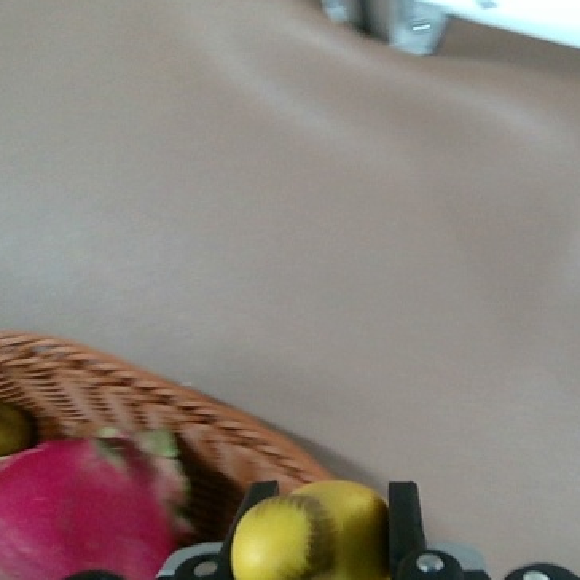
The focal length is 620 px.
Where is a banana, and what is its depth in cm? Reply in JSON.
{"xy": [314, 566], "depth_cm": 11.8}
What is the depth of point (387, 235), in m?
0.380
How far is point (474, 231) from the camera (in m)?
0.375
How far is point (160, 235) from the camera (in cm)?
39.2
